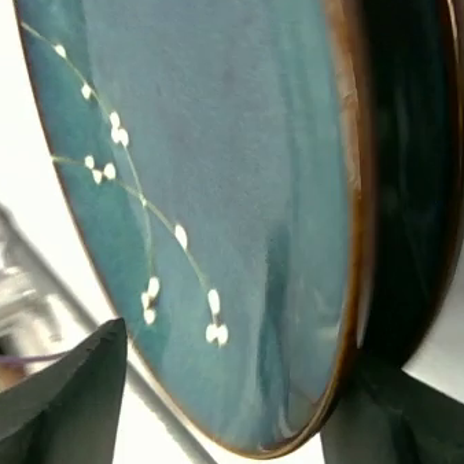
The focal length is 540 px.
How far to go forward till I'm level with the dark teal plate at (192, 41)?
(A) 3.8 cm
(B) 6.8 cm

(B) 6.8 cm

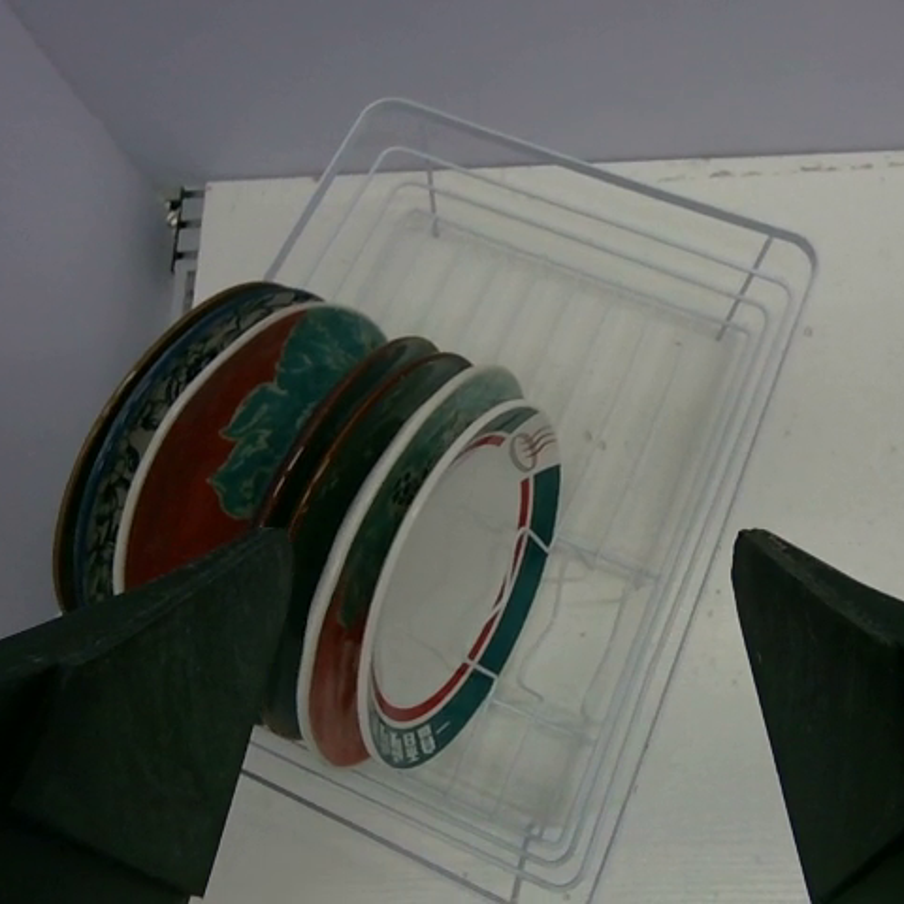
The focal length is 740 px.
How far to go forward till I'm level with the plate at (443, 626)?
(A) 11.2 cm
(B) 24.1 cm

(A) 11.2 cm

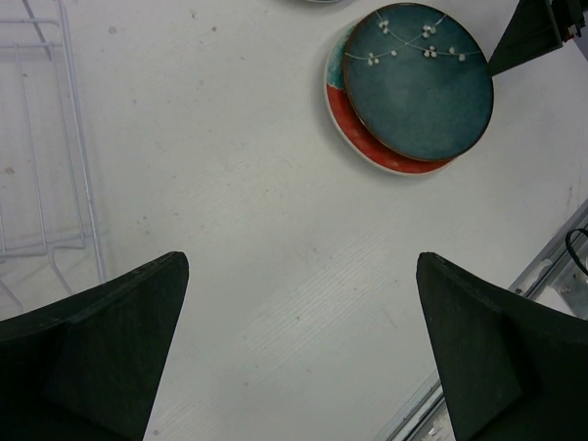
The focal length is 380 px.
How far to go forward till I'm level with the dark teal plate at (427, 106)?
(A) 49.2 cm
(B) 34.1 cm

(B) 34.1 cm

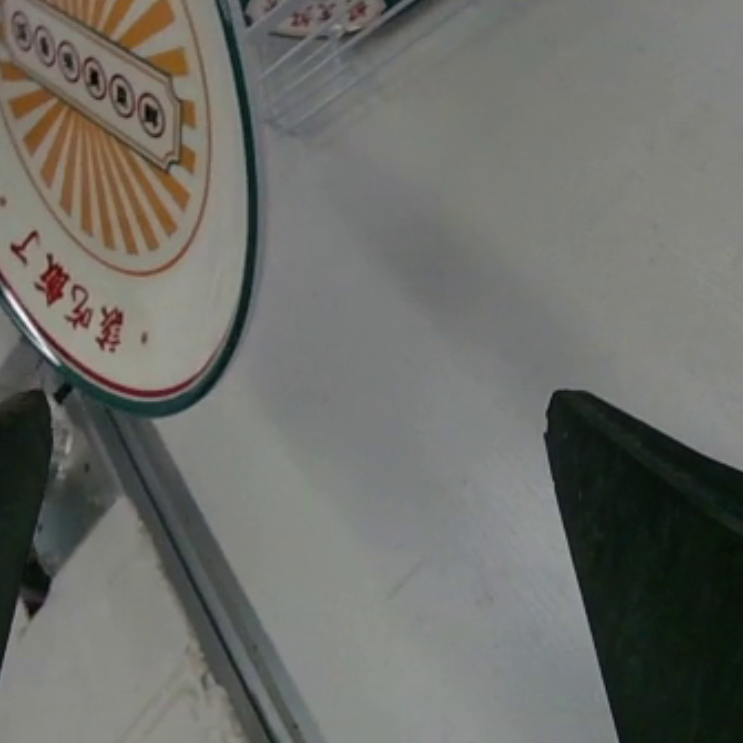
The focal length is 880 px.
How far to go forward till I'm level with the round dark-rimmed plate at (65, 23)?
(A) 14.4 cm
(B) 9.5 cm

(A) 14.4 cm

